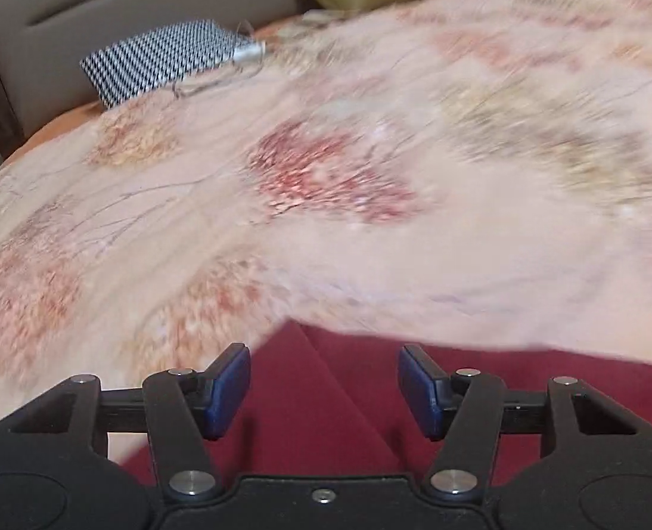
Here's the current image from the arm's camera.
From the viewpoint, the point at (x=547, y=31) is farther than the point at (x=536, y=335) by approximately thirty-seven centimetres.
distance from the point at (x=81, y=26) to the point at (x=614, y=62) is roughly one hundred thirty-seven centimetres
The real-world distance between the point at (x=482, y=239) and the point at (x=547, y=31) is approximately fifty-five centimetres.
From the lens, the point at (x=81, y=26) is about one hundred eight centimetres away.
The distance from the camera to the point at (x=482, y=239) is twenty-six centimetres.
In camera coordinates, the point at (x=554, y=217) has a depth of twenty-six centimetres.
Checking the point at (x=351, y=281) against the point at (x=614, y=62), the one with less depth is the point at (x=351, y=281).
